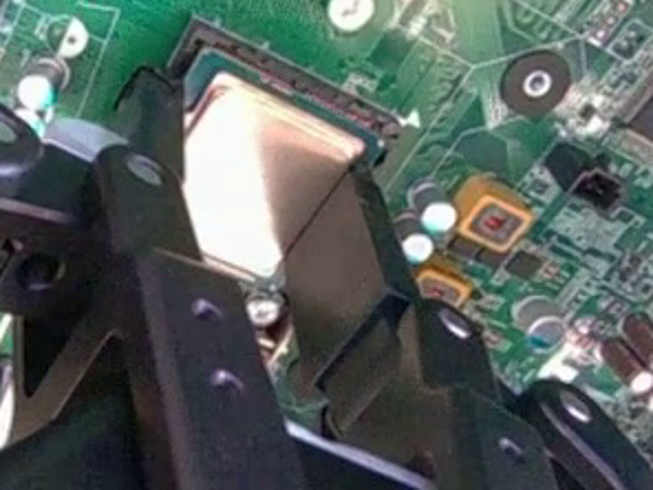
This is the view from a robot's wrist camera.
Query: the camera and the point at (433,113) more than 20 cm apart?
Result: no
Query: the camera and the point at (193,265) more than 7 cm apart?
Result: yes
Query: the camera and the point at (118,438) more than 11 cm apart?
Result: no
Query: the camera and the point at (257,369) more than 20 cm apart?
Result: no
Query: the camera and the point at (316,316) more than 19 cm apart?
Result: no
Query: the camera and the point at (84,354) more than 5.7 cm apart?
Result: yes
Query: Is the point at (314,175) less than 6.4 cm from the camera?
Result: no
